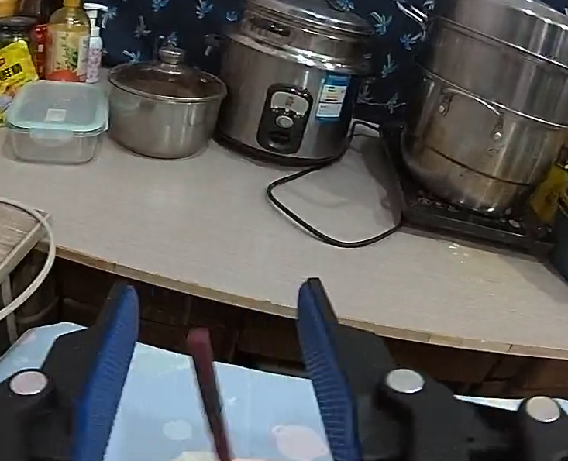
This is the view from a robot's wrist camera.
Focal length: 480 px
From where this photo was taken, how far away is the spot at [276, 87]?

~69.5 centimeters

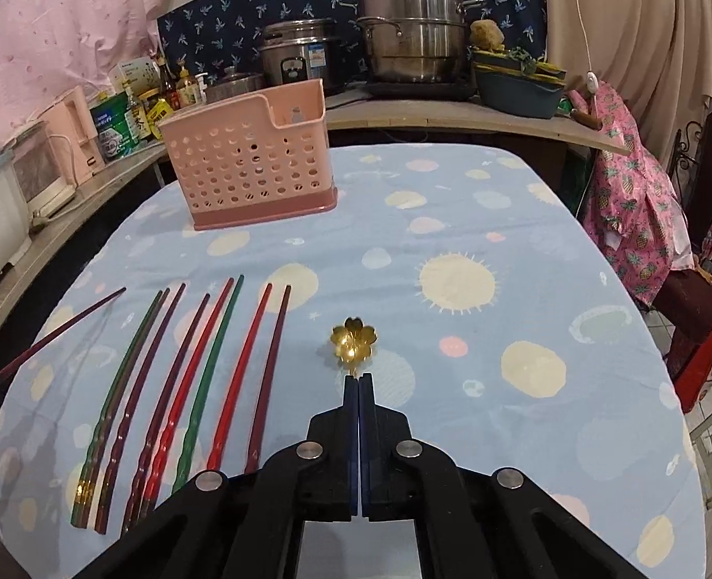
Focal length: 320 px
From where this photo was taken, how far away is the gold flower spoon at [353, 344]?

~20.1 centimeters

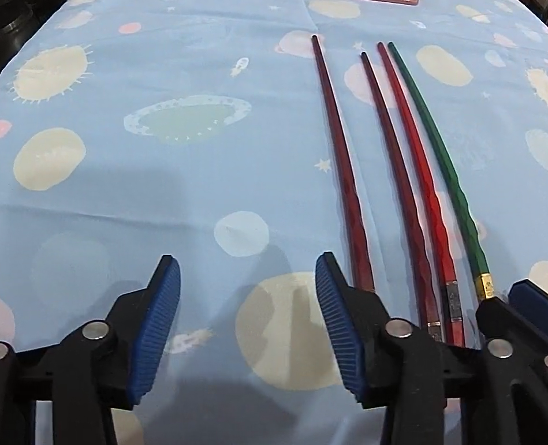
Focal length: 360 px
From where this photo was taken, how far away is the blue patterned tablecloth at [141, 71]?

~21.6 centimeters

